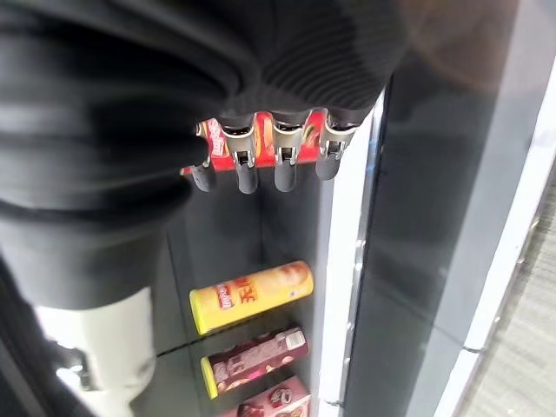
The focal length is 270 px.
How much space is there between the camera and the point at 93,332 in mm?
56

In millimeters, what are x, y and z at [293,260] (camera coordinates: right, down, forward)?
(51, 67, 485)

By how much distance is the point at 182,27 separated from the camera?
0.040 metres

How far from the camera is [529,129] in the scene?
0.423 m

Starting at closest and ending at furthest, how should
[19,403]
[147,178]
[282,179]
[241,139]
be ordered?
[147,178]
[241,139]
[282,179]
[19,403]

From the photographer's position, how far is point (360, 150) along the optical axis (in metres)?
0.298

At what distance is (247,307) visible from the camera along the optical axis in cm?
40.0

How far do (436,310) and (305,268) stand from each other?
40.8 centimetres

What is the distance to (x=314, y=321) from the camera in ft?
1.480

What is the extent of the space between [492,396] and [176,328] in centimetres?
81.2

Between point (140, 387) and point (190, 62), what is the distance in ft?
0.255

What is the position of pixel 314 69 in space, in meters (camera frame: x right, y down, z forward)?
(0.012, -0.036, 0.064)

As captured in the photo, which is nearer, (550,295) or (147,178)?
(147,178)

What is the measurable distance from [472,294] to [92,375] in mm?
678

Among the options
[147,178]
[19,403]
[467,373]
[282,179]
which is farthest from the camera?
[467,373]

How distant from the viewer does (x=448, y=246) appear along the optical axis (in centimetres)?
57.9

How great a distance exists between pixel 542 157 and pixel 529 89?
10.8 centimetres

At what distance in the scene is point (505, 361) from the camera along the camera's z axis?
25.78 inches

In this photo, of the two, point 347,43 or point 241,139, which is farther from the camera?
point 241,139

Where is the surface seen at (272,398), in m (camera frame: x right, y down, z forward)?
(0.016, 0.347, 0.542)

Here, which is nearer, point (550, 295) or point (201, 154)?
point (201, 154)

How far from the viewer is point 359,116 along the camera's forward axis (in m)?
0.101

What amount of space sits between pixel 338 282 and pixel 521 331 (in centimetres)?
56.1
